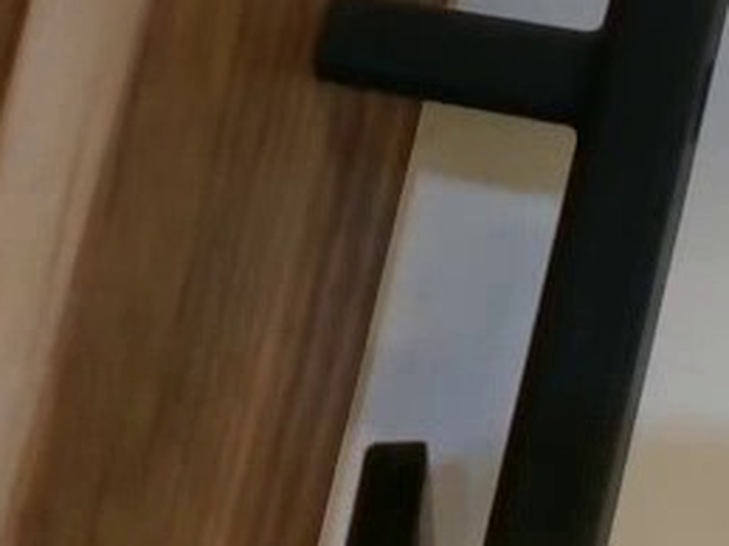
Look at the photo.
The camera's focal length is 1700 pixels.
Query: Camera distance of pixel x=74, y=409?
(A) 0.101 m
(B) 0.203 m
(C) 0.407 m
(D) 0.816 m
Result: B
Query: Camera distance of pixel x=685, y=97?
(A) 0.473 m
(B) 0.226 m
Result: B
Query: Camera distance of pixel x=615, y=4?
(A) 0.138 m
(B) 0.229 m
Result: B
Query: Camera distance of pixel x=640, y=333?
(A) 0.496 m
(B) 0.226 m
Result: B
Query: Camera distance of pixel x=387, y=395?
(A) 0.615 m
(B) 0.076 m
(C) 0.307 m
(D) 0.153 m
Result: C
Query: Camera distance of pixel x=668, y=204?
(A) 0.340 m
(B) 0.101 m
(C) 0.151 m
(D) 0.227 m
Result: D
